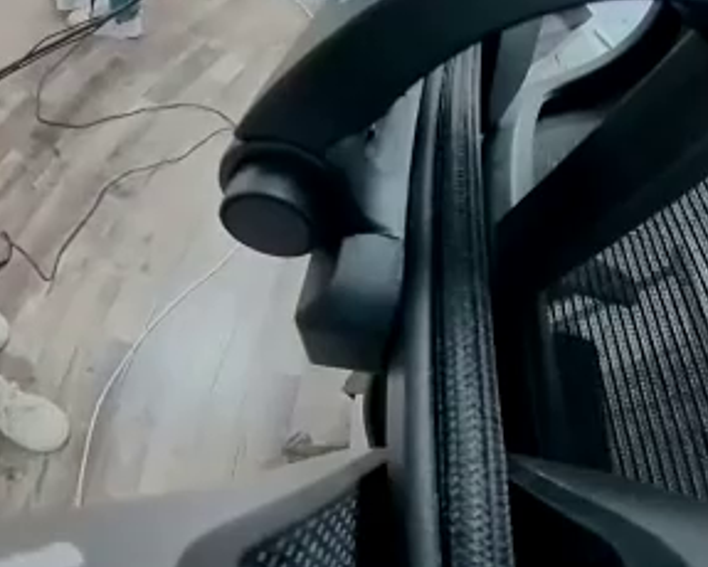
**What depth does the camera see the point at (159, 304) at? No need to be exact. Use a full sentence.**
The depth of the point at (159, 304) is 100 centimetres.

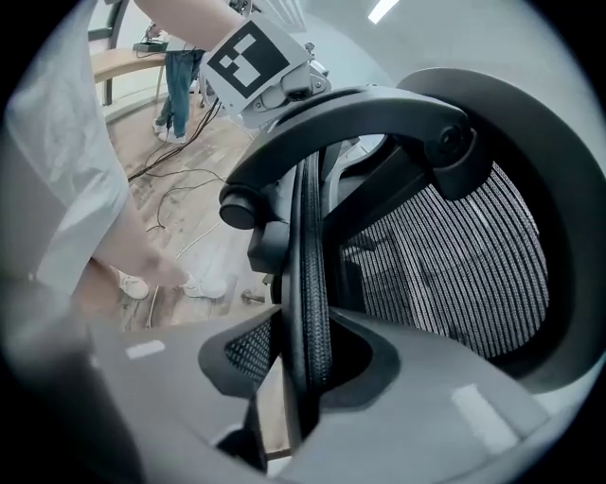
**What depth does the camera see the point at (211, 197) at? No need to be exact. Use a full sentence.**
The depth of the point at (211, 197) is 107 centimetres.

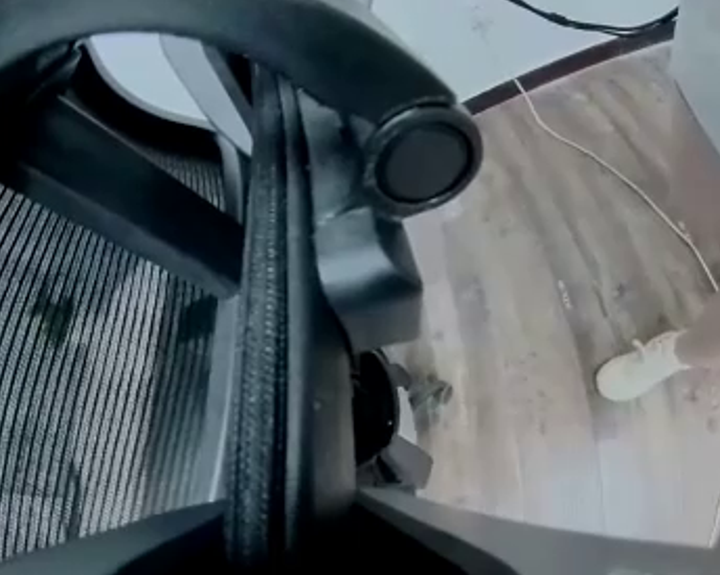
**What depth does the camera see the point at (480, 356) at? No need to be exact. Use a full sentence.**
The depth of the point at (480, 356) is 100 centimetres.

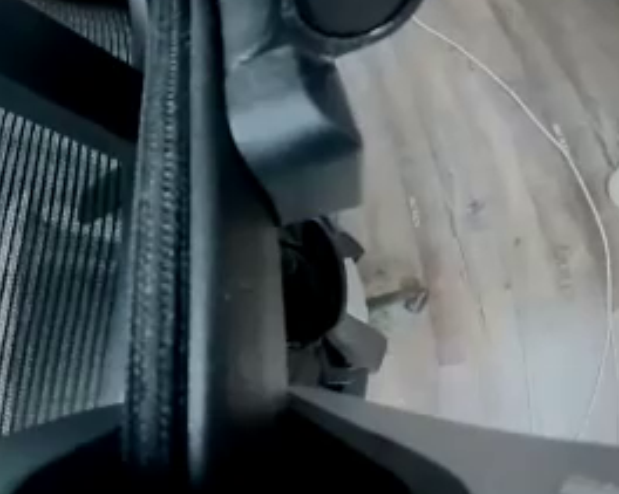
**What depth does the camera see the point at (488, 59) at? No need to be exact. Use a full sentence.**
The depth of the point at (488, 59) is 98 centimetres.

